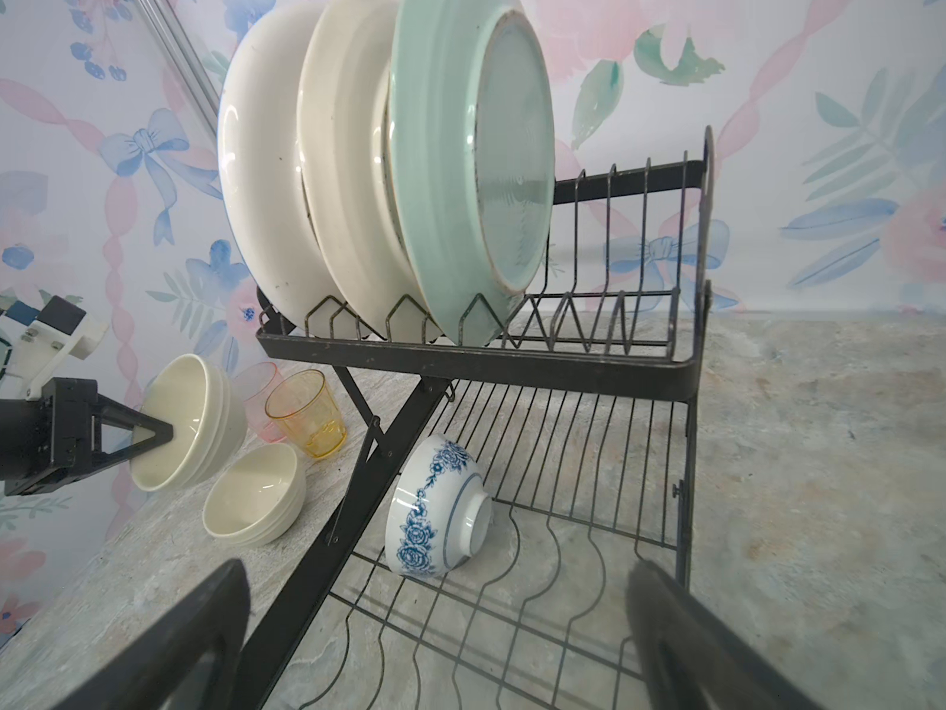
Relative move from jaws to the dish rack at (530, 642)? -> 7.4 cm right, 23.8 cm down, 11.9 cm forward
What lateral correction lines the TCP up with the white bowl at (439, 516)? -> 0.4 cm right
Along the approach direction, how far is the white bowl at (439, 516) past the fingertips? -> roughly 15.3 cm
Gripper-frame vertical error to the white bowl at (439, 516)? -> 14.7 cm down
